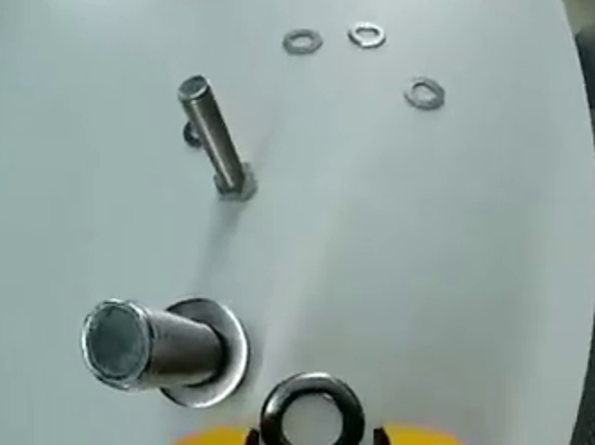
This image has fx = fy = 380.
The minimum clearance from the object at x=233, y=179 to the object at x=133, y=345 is 5.2 centimeters.
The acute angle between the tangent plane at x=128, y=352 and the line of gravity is 77°.
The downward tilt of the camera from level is 69°.
